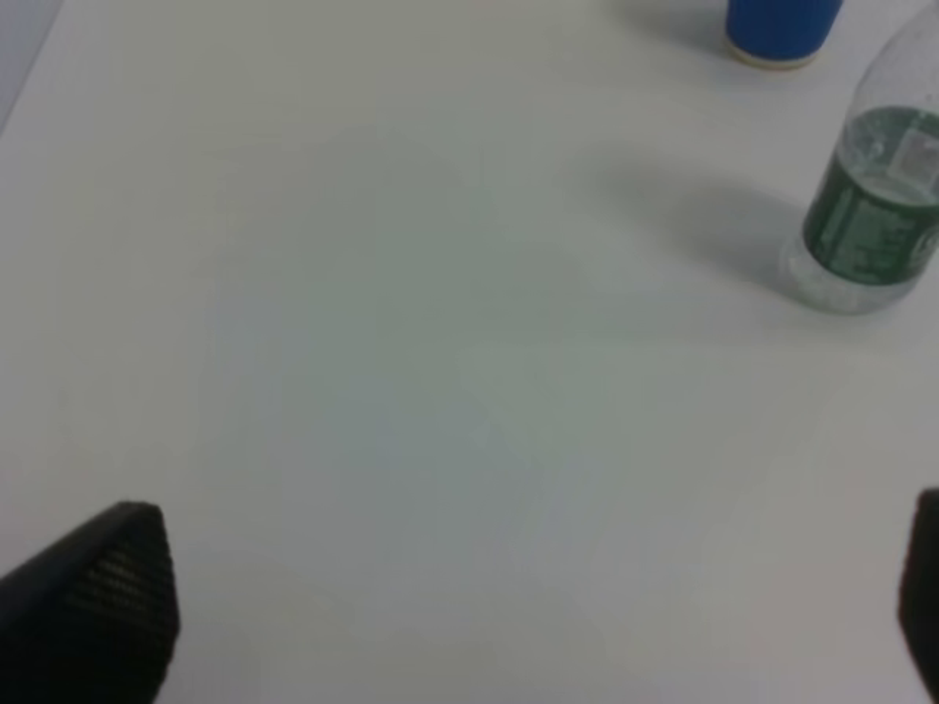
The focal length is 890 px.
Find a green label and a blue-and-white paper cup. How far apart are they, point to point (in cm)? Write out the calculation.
Green label: at (873, 206), depth ≈ 34.5 cm
Blue-and-white paper cup: at (781, 30), depth ≈ 49.9 cm
Offset in the image plane ≈ 12.5 cm
Depth offset = 49.9 − 34.5 = 15.4 cm
Total distance = √(offset in the image plane² + depth offset²) = √(12.5² + 15.4²) = 19.8 cm
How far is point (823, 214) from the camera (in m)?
0.364
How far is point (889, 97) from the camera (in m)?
0.318
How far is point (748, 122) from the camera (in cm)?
49.7
